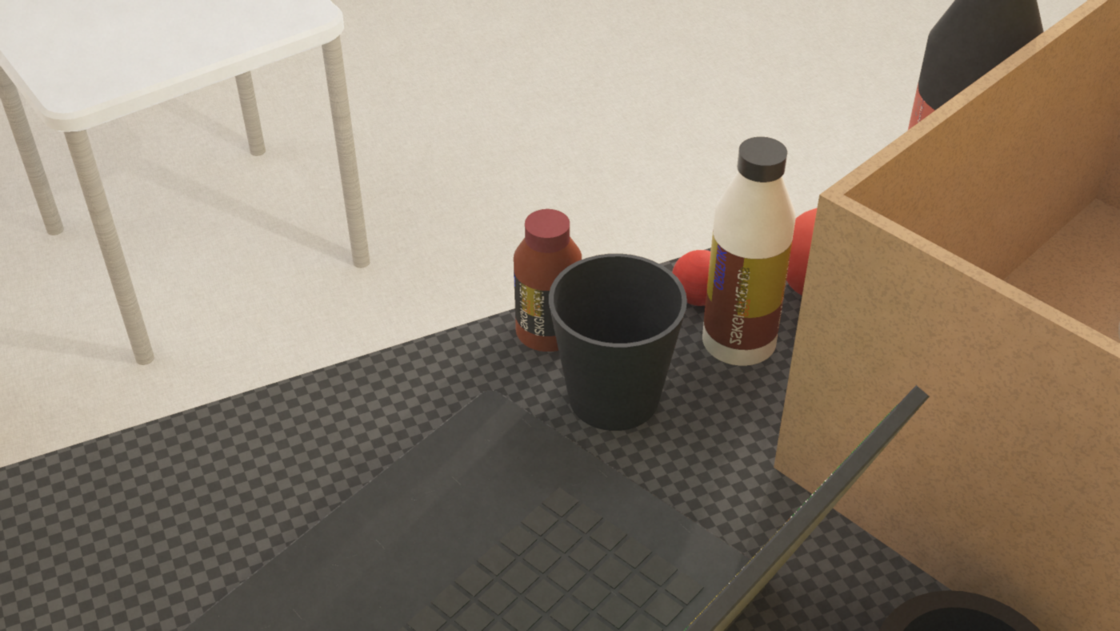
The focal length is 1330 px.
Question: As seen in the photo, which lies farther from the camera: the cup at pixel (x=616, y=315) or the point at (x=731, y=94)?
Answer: the point at (x=731, y=94)

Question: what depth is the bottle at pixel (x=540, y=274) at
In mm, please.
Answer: roughly 875 mm

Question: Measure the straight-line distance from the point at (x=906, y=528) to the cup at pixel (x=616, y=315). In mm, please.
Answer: roughly 233 mm

